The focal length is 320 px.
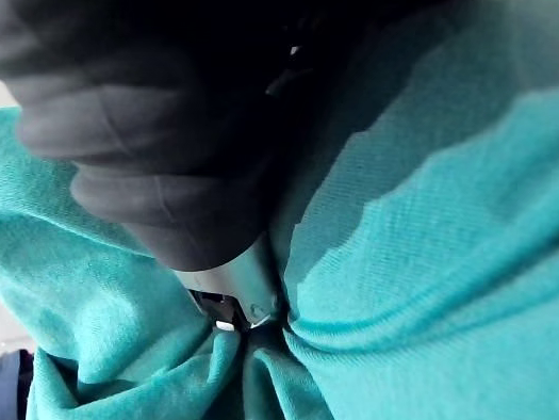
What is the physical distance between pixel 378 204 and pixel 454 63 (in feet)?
0.084

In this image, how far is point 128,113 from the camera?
0.049 metres

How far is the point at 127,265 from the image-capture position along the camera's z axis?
0.263 ft

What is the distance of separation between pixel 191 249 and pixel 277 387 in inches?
1.82

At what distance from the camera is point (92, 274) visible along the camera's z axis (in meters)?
0.080

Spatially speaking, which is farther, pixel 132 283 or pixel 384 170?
pixel 132 283

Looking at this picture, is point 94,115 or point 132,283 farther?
point 132,283

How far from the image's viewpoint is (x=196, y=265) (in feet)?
0.229

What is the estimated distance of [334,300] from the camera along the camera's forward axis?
6.7cm

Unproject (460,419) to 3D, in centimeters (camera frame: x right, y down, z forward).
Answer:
(3.4, 4.0, 6.0)

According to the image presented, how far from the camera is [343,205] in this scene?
6.3cm

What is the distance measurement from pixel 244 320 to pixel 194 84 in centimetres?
6.4

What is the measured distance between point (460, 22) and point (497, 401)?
6.5 cm

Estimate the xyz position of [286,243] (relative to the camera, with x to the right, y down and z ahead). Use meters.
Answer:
(0.002, 0.007, 0.071)

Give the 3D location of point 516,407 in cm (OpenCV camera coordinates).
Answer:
(4.2, 3.5, 5.6)

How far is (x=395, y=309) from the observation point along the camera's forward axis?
62 millimetres

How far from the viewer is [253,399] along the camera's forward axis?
9.0cm

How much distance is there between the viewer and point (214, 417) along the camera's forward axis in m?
0.095

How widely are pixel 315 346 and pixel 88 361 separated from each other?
6.6 centimetres

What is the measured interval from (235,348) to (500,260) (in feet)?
0.225
